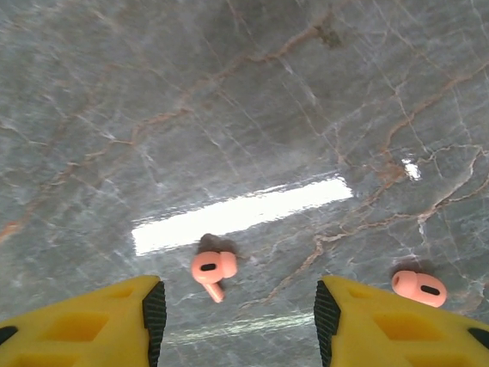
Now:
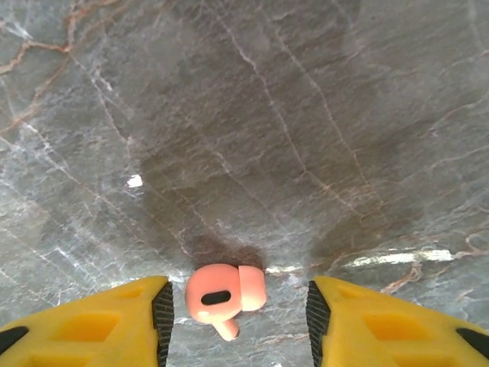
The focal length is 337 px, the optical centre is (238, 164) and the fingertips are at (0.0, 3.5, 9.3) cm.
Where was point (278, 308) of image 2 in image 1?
[247, 281]
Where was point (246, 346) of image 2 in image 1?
[231, 312]
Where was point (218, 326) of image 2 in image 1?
[209, 286]
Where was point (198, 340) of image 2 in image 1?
[202, 310]
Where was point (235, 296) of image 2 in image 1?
[219, 268]
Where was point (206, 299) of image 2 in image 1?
[203, 268]
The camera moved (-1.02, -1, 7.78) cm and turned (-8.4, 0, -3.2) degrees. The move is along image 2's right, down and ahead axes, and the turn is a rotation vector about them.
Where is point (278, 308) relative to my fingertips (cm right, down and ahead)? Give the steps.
Match in image 1: (247, 281)
Lens distortion: small
With the camera's turn undone = (247, 281) rotated by (8.4, 0, 3.2) degrees = (242, 228)
Shift in y = 228 − 308 = -80 px
Pixels from centre = 228 − 164 = 64 px
Depth = (focal length × move down − pixels from centre × move ahead) ÷ shift = (337 × (-1) − 64 × 7.78) ÷ (-80) = (-337 − 497.92) ÷ (-80) = -834.92 ÷ (-80) = 10.4 cm
Right of the camera = (x − centre x) × depth ÷ focal length = (278 − 238) × 10.4 ÷ 337 = 1.2 cm
Down from the camera = (y − centre y) × depth ÷ focal length = (308 − 164) × 10.4 ÷ 337 = 4.4 cm
Offset = (right, down, depth) − fingertips = (1.2, 4.4, 10.4) − (0.0, 3.5, 9.3) = (1.2, 0.9, 1.1) cm
Between the fingers? maybe
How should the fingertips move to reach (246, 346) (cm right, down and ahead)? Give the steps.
Match in image 1: (231, 312)
Lens distortion: small
With the camera's turn undone = (231, 312) rotated by (8.4, 0, 3.2) degrees = (225, 256)
Shift in y = 256 − 346 = -90 px
Pixels from centre = 256 − 164 = 92 px
Depth = (focal length × move down − pixels from centre × move ahead) ÷ shift = (337 × (-1) − 92 × 7.78) ÷ (-90) = (-337 − 715.76) ÷ (-90) = -1052.76 ÷ (-90) = 11.7 cm
Right of the camera = (x − centre x) × depth ÷ focal length = (246 − 238) × 11.7 ÷ 337 = 0.3 cm
Down from the camera = (y − centre y) × depth ÷ focal length = (346 − 164) × 11.7 ÷ 337 = 6.3 cm
Offset = (right, down, depth) − fingertips = (0.3, 6.3, 11.7) − (0.0, 3.5, 9.3) = (0.3, 2.8, 2.4) cm
Between the fingers? no
